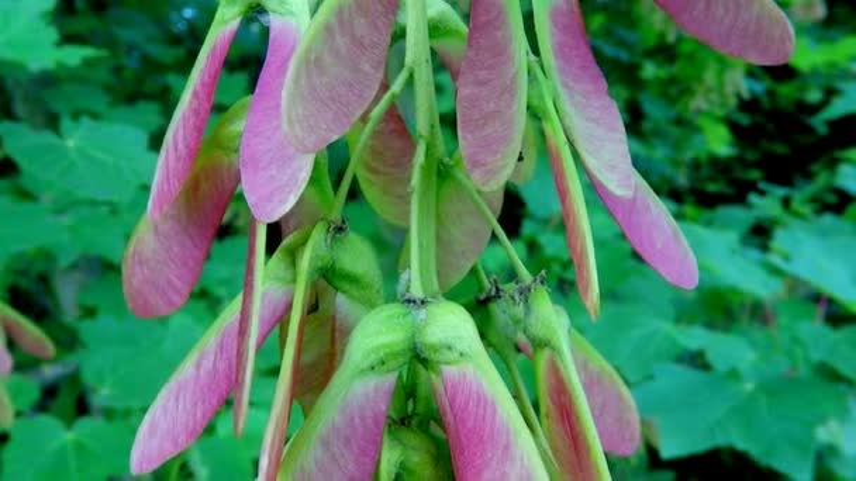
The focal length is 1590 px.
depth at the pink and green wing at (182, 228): 239 millimetres.
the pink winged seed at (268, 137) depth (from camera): 209 millimetres.
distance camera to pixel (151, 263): 240 millimetres.
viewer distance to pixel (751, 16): 234 millimetres.
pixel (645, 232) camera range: 228 millimetres.
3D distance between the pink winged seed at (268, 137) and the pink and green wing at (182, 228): 37 millimetres.
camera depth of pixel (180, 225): 239 millimetres.
